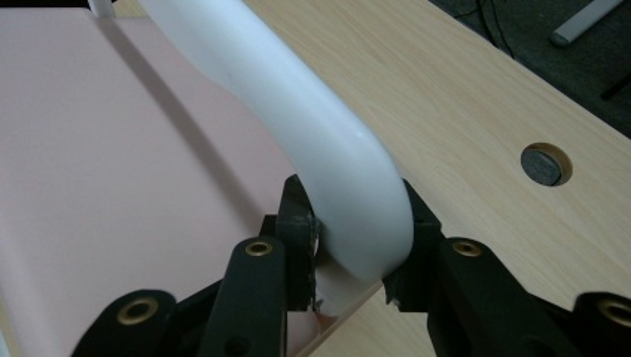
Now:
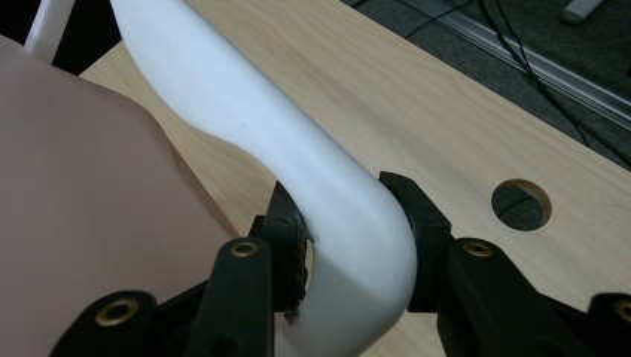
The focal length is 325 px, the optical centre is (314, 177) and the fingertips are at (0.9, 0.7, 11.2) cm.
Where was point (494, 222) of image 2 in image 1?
[522, 177]
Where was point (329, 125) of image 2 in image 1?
[373, 80]
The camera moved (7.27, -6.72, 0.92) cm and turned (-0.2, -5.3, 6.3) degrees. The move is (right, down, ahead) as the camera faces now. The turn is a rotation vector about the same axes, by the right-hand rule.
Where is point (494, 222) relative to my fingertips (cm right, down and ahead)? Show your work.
Match in image 1: (522, 177)
Lens distortion: small
Without the rotation = (522, 177) rotated by (0.2, 5.3, -6.3) degrees = (566, 150)
Shift in x = 566 − 494 = 72 px
Pixels from centre = 566 − 314 = 252 px
Depth = (focal length × move right − pixels from centre × move ahead) ÷ shift = (325 × 7.27 − 252 × 0.92) ÷ 72 = (2362.75 − 231.84) ÷ 72 = 2130.91 ÷ 72 = 29.6 cm
Right of the camera = (x − centre x) × depth ÷ focal length = (494 − 314) × 29.6 ÷ 325 = 16.4 cm
Down from the camera = (y − centre y) × depth ÷ focal length = (222 − 177) × 29.6 ÷ 325 = 4.1 cm
From the fingertips = (right, down, depth) − fingertips = (16.4, 4.1, 29.6) − (0.9, 0.7, 11.2) = (15.5, 3.4, 18.4) cm
If I closed now, would that point be between the fingertips? no
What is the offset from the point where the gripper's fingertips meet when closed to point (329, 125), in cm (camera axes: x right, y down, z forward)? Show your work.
Match in image 1: (373, 80)
Lens distortion: small
Without the rotation = (373, 80) rotated by (0.2, 5.3, -6.3) degrees = (393, 69)
Shift in x = 393 − 329 = 64 px
Pixels from centre = 393 − 314 = 79 px
Depth = (focal length × move right − pixels from centre × move ahead) ÷ shift = (325 × 7.27 − 79 × 0.92) ÷ 64 = (2362.75 − 72.68) ÷ 64 = 2290.07 ÷ 64 = 35.8 cm
Right of the camera = (x − centre x) × depth ÷ focal length = (329 − 314) × 35.8 ÷ 325 = 1.7 cm
Down from the camera = (y − centre y) × depth ÷ focal length = (125 − 177) × 35.8 ÷ 325 = -5.7 cm
From the fingertips = (right, down, depth) − fingertips = (1.7, -5.7, 35.8) − (0.9, 0.7, 11.2) = (0.8, -6.4, 24.6) cm
If I closed now, would that point be between the fingertips? no
